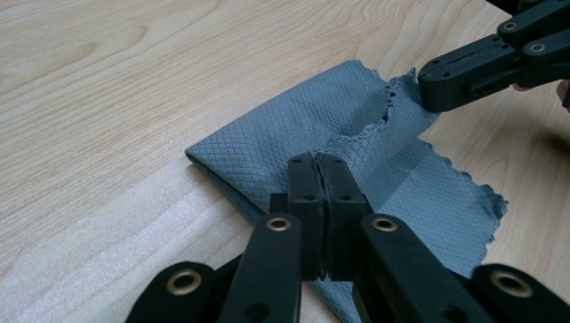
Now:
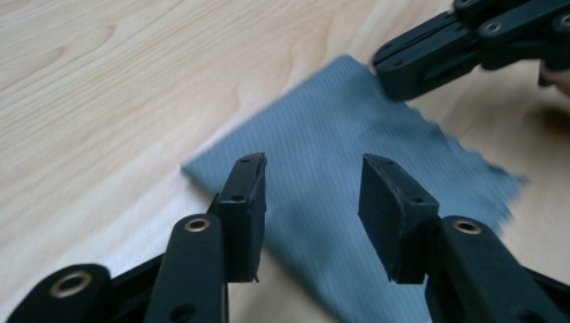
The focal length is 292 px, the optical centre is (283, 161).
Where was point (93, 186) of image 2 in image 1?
[122, 191]
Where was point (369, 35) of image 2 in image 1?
[393, 64]
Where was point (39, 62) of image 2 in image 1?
[70, 56]
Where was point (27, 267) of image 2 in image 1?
[52, 271]
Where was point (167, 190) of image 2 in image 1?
[197, 202]
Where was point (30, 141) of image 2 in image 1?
[58, 138]
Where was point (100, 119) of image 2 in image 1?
[130, 121]
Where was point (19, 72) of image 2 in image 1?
[50, 63]
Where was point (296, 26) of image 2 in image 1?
[325, 47]
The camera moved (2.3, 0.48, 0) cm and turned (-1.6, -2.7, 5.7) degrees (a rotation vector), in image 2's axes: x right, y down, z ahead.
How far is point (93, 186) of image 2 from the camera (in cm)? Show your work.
In image 1: (122, 191)
Lens distortion: small
With the camera's turn undone = (122, 191) rotated by (1.6, 2.7, -5.7) degrees = (143, 197)
Shift in x = 143 − 93 = 50 px
Pixels from centre = 143 − 283 = -140 px
Depth = (focal length × move right − pixels from centre × move ahead) ÷ shift = (292 × 2.3 − (-140) × 0) ÷ 50 = (671.6 − 0) ÷ 50 = 671.6 ÷ 50 = 13.4 cm
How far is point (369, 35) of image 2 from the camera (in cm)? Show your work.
In image 1: (393, 64)
Lens distortion: small
With the camera's turn undone = (393, 64) rotated by (1.6, 2.7, -5.7) degrees = (399, 41)
Shift in x = 399 − 369 = 30 px
Pixels from centre = 399 − 283 = 116 px
Depth = (focal length × move right − pixels from centre × move ahead) ÷ shift = (292 × 2.3 − 116 × 0) ÷ 30 = (671.6 − 0) ÷ 30 = 671.6 ÷ 30 = 22.4 cm
